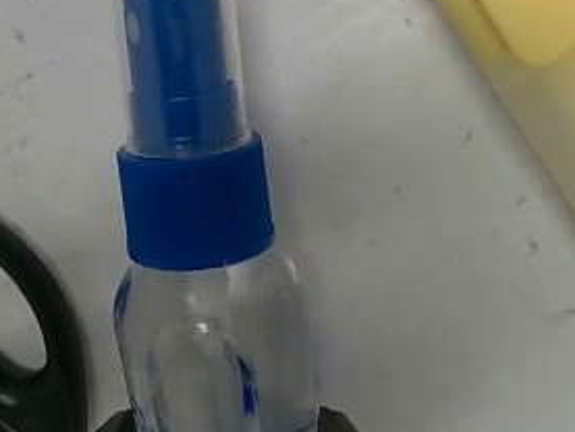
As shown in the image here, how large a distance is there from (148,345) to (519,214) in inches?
2.57

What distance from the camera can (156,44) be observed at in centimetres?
11.0

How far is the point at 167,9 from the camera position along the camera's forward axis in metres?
0.108

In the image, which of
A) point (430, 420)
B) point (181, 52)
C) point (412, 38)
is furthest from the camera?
point (430, 420)

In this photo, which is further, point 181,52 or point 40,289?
point 40,289

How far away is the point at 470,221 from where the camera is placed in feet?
0.461

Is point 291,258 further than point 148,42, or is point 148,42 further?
point 291,258

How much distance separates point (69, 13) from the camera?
137 millimetres

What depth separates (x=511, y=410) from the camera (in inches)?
5.96

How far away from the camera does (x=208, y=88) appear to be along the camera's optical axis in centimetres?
11.2

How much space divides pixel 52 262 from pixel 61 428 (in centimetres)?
3.4

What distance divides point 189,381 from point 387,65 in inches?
2.30

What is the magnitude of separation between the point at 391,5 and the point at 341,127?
0.067ft

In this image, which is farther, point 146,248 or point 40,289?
point 40,289

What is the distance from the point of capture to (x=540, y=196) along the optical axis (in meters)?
0.138

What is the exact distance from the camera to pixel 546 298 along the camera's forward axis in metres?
0.143

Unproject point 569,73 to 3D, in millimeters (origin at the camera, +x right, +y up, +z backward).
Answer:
(39, 19, -116)

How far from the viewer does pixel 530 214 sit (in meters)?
0.139

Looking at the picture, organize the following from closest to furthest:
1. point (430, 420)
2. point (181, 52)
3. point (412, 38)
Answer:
1. point (181, 52)
2. point (412, 38)
3. point (430, 420)

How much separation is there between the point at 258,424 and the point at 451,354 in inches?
1.69

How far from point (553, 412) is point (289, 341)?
57 millimetres

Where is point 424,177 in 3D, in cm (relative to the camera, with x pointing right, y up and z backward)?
(2.3, 0.6, -13.9)

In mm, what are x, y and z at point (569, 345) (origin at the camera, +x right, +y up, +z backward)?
(50, -23, -146)
